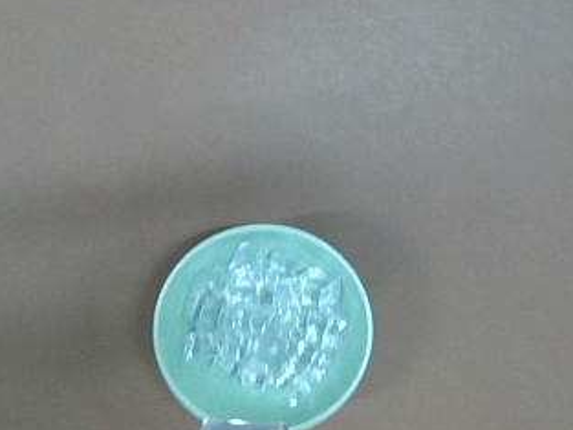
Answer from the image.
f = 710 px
**Tell me the distance from the viewpoint to pixel 207,376.
A: 8.8 inches B: 37.4 inches C: 18.1 inches D: 4.3 inches**
C

**What's the straight distance from pixel 81,421 over to pixel 32,163?
A: 0.9 inches B: 1.8 inches C: 7.1 inches D: 3.6 inches**
C

**What distance separates pixel 116,277 from the camera?
A: 6.0 inches B: 10.7 inches C: 33.3 inches D: 18.9 inches**
D

**i need the depth for pixel 570,32
A: 11.7 inches B: 18.2 inches**
B

**Report the depth value at pixel 32,163.
A: 32.9 inches B: 58.8 inches C: 18.4 inches**
C

**Report the depth value at pixel 90,99.
A: 8.9 inches B: 18.2 inches**
B

**Not the pixel distance, the real one: how far is pixel 90,99 from pixel 207,376?
A: 5.3 inches B: 7.7 inches**
B

**What's the distance from my viewpoint to pixel 332,94?
A: 83.1 inches B: 18.3 inches C: 30.3 inches D: 50.2 inches**
B

